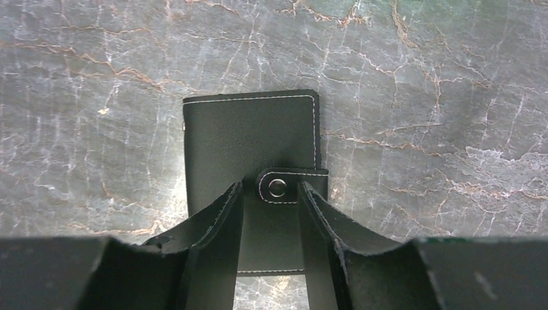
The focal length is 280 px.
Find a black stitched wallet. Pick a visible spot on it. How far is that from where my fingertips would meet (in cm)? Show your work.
Where the fingertips would meet: at (270, 188), depth ≈ 14.9 cm
Black stitched wallet: at (252, 132), depth ≈ 15.6 cm
Forward = object depth − fingertip depth = 15.6 − 14.9 = 0.7 cm
Right of the fingertips ≈ -1.0 cm
Down from the fingertips ≈ -3.0 cm
Distance = √(forward² + right² + down²) = √(0.7² + (-1.0)² + (-3.0)²) = 3.2 cm
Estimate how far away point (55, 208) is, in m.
0.187
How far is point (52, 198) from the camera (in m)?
0.186
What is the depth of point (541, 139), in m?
0.156
